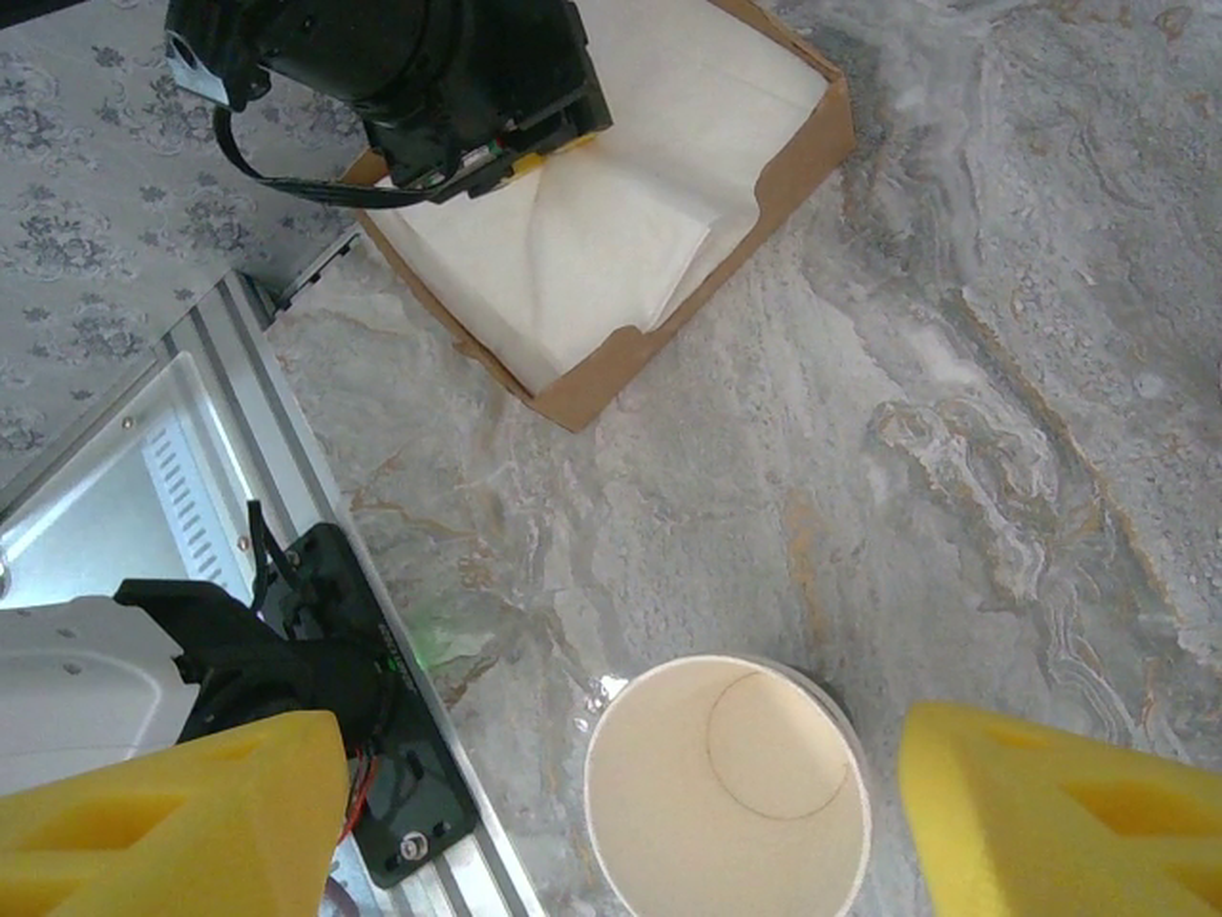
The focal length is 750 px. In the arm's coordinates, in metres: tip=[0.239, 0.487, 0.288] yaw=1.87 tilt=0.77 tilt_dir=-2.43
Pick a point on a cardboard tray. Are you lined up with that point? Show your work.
Cardboard tray: at (575, 400)
Going straight down, the gripper lands at: (796, 686)
Gap right in the picture ≈ -0.110 m
Gap up in the picture ≈ 0.132 m
Picture right, in the arm's axes = (cos(yaw), sin(yaw)) = (cos(1.87), sin(1.87)) = (-0.295, 0.956)
Picture up, in the arm's axes = (-sin(yaw), cos(yaw)) = (-0.956, -0.295)
Move = gap right × picture right + gap up × picture up = -0.110 × (-0.295, 0.956) + 0.132 × (-0.956, -0.295) = (-0.094, -0.144) m
New position = tip + move = (0.239, 0.487) + (-0.094, -0.144) = (0.145, 0.343) m
Distance to move = √((-0.094)² + (-0.144)²) = 0.172 m
Lined up (within 0.02 m)? 0.172 ≥ 0.02, so no
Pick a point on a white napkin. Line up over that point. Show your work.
White napkin: at (600, 239)
Going straight down, the gripper lands at: (796, 686)
Gap right in the picture ≈ -0.097 m
Gap up in the picture ≈ 0.220 m
Picture right, in the arm's axes = (cos(yaw), sin(yaw)) = (cos(1.87), sin(1.87)) = (-0.295, 0.956)
Picture up, in the arm's axes = (-sin(yaw), cos(yaw)) = (-0.956, -0.295)
Move = gap right × picture right + gap up × picture up = -0.097 × (-0.295, 0.956) + 0.220 × (-0.956, -0.295) = (-0.182, -0.158) m
New position = tip + move = (0.239, 0.487) + (-0.182, -0.158) = (0.057, 0.329) m
Distance to move = √((-0.182)² + (-0.158)²) = 0.241 m
Lined up before moving (within 0.02 m)? 0.241 ≥ 0.02, so no
